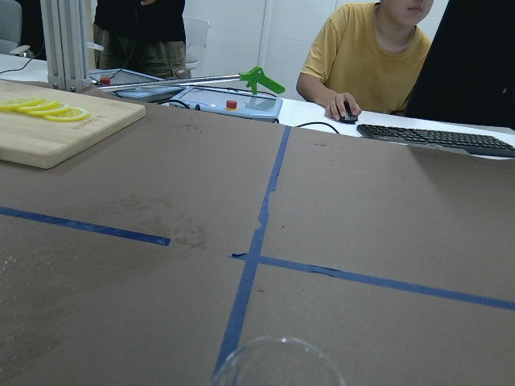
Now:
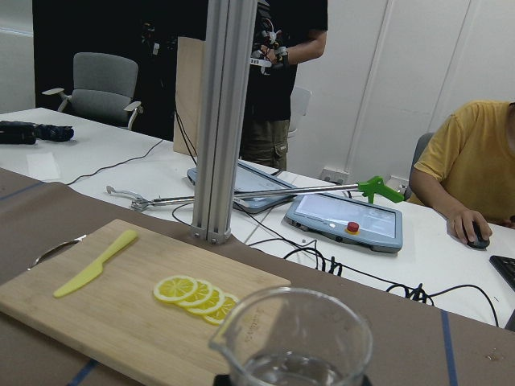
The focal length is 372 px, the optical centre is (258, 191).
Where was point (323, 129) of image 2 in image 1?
[228, 65]
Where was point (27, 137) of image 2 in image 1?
out of view
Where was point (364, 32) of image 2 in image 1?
out of view
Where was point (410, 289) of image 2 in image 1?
hidden
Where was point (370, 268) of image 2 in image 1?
hidden
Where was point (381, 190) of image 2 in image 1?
[262, 80]
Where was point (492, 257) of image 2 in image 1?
[358, 126]
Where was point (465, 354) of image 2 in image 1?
[298, 143]
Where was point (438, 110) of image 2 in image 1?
hidden
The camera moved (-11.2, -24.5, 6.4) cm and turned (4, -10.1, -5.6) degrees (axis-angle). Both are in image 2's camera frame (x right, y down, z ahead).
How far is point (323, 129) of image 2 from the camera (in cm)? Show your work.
In image 1: (228, 65)
Lens distortion: small
With the camera's turn undone = (228, 65) rotated by (-4, 10.1, 5.6) degrees = (305, 94)
Shift in y = 94 − 129 = -35 px
Pixels from centre = 94 − 191 = -97 px
Depth = (focal length × move down − pixels from centre × move ahead) ÷ shift = (372 × (-24.5) − (-97) × 6.4) ÷ (-35) = (-9114 − (-620.8)) ÷ (-35) = -8493.2 ÷ (-35) = 242.7 cm
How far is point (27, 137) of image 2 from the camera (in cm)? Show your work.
In image 1: out of view, so can't triangulate
Depth ≈ 121.3 cm
